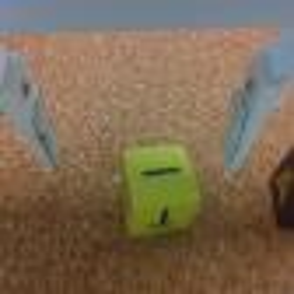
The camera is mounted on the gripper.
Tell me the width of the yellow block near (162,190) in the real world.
~3.7cm.

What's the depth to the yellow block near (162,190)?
~18.0cm.

